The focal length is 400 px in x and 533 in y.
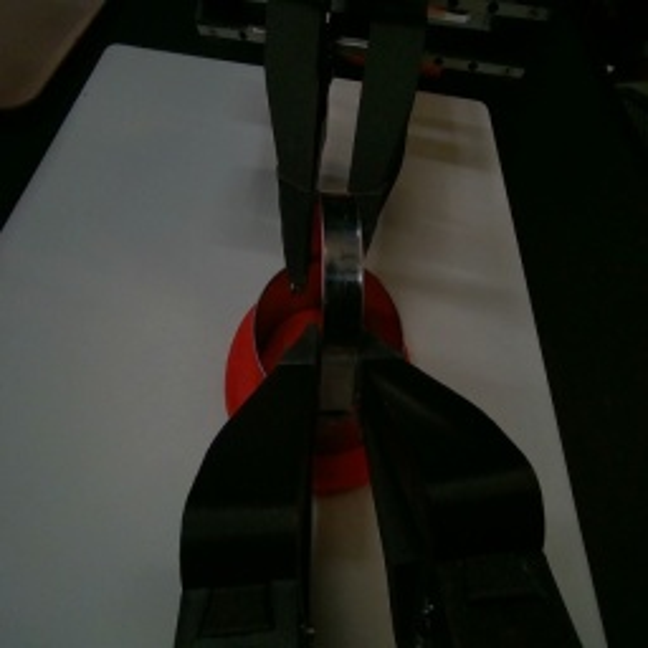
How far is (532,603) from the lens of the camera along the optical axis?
0.07 metres

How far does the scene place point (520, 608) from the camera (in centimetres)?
6.5

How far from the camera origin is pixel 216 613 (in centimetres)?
6.7

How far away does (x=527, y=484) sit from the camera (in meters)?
0.07

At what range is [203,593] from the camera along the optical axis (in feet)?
0.23
